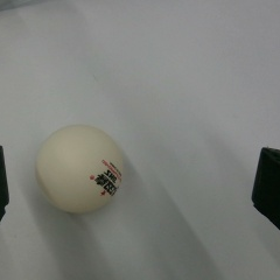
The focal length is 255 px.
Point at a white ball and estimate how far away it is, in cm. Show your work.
Pixel: (80, 168)
Opposite edges: (80, 125), (80, 212)
Apparent span = 212 − 125 = 87 px
Physical span ≈ 3.7 cm
Depth = focal length × physical span ÷ apparent span = 255 × 3.7 ÷ 87 = 10.8 cm
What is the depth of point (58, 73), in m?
0.165
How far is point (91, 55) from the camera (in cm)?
17.3
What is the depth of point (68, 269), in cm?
11.6
